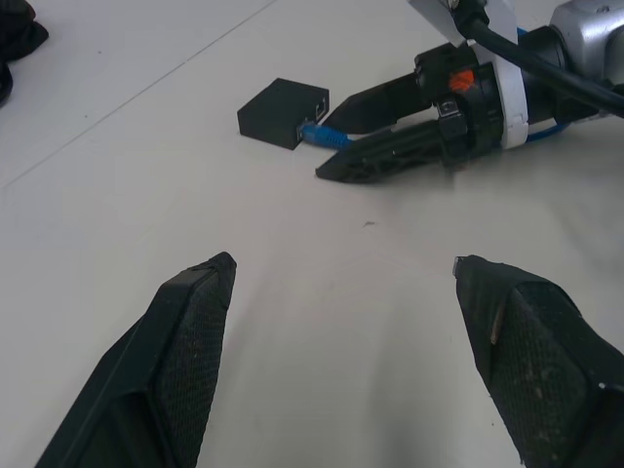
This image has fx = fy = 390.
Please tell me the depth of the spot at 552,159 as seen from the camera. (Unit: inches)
Around 9.5 in.
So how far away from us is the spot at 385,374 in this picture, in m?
Around 0.155 m.
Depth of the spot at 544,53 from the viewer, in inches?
Around 7.5 in.
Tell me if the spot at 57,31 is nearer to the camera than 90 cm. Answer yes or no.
Yes.
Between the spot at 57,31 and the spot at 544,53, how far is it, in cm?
Around 44.7 cm.
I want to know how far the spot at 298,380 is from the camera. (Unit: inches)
Around 6.0 in.
